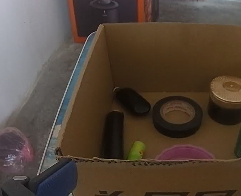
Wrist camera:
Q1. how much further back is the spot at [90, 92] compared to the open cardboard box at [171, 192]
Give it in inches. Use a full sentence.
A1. Relative to the open cardboard box at [171, 192], the spot at [90, 92] is further back by 2.9 inches.

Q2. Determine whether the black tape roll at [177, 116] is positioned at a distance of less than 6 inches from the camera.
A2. no

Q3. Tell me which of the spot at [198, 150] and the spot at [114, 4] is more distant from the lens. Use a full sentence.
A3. As for the spot at [198, 150] and the spot at [114, 4], the farther away is the spot at [114, 4].

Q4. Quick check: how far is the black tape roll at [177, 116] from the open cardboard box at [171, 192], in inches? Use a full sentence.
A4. The black tape roll at [177, 116] and the open cardboard box at [171, 192] are 6.1 inches apart.

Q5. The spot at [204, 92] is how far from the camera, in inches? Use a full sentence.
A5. From the viewpoint of this photo, the spot at [204, 92] is 14.9 inches away.

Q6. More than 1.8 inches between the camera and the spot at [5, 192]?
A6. yes

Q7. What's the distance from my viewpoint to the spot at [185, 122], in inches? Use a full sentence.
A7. The spot at [185, 122] lies at roughly 12.7 inches from the camera.

